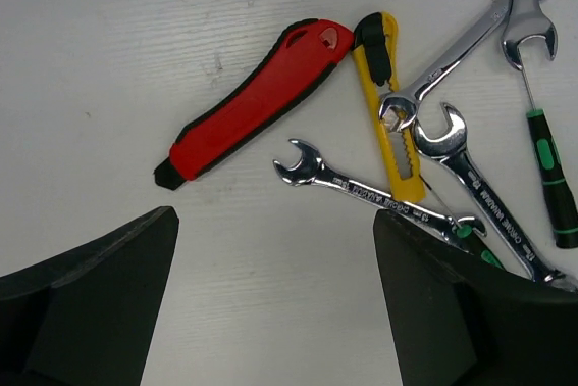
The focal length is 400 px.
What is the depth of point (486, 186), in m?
0.27
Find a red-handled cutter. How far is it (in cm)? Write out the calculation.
Position in the image: (311, 45)
Opposite edges: (167, 187), (337, 23)
Size in pixels = sqrt((337 - 167)**2 + (187 - 23)**2) = 236 px
Actual size ~ 15.3 cm
Distance = focal length * actual size / size in pixels = 400 * 15.3 / 236 = 25.9 cm
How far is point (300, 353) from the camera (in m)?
0.29
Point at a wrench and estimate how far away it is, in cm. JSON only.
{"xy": [448, 149], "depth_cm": 26.9}
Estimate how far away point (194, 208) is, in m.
0.28
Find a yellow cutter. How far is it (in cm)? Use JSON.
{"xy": [375, 33], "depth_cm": 25.1}
